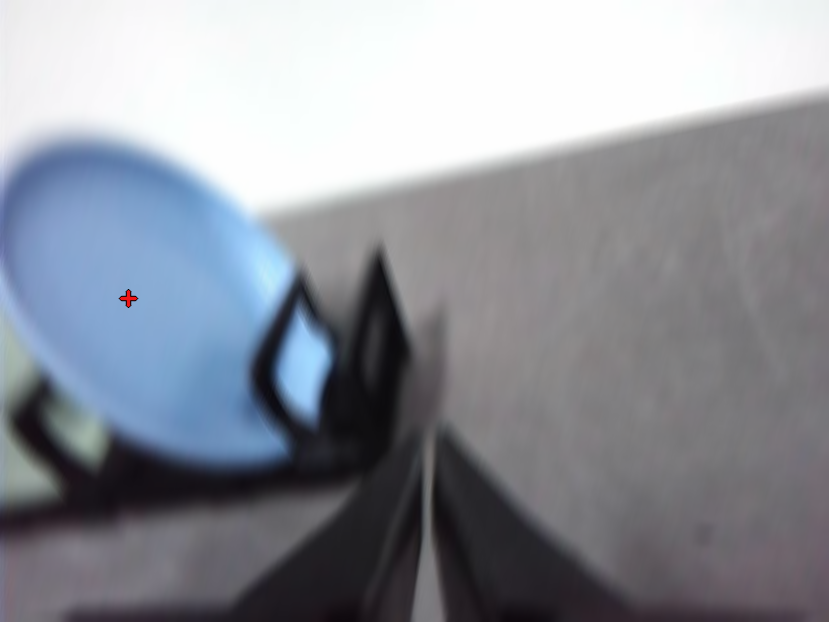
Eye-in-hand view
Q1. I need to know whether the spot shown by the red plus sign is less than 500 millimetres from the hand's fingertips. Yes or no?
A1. yes

